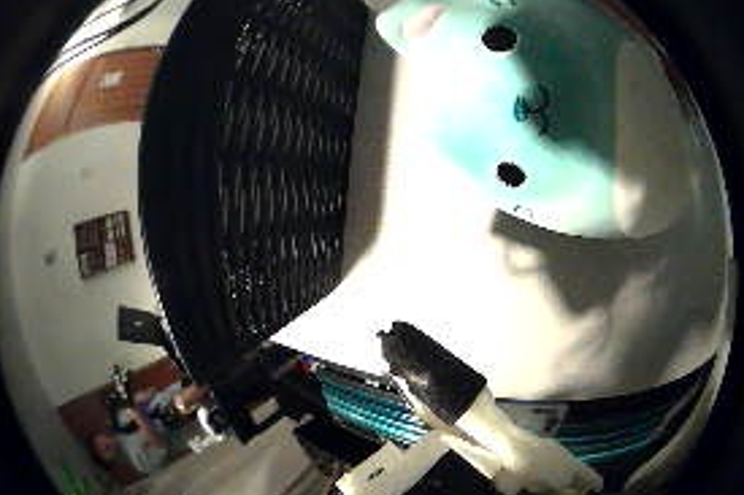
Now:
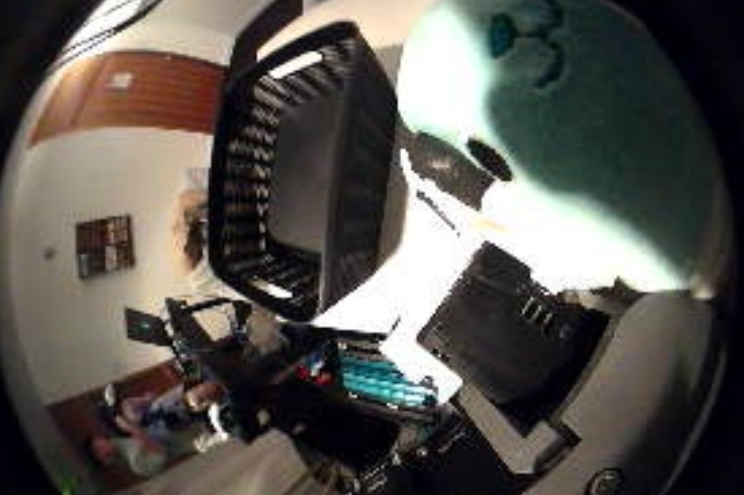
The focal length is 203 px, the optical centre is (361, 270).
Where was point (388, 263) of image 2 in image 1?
[357, 269]
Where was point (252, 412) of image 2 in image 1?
[245, 412]
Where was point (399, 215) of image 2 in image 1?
[370, 183]
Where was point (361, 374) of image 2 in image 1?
[344, 399]
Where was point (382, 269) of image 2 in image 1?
[349, 277]
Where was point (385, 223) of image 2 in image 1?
[349, 199]
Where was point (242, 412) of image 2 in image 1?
[233, 414]
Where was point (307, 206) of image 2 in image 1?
hidden
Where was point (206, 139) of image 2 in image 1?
hidden
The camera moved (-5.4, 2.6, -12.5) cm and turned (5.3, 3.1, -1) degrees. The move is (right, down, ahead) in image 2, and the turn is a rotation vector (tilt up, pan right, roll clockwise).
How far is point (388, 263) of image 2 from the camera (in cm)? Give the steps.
Same point in image 1: (357, 269)
Lens distortion: small
Corrected for the turn = (357, 269) rotated by (-5.3, -3.1, 1) degrees = (346, 288)
Disparity in x = 346 − 388 = -42 px
Pixels from centre = 346 − 361 = -15 px
Depth = (focal length × move right − pixels from centre × move ahead) / disparity = (203 × (-5.4) − (-15) × (-12.5)) / (-42) = (-1096.2 − 187.5) / (-42) = -1283.7 / (-42) = 30.6 cm
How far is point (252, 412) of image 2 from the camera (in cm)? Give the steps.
Same point in image 1: (245, 412)
Lens distortion: too large to triangulate
Estimated depth ≈ 71.2 cm
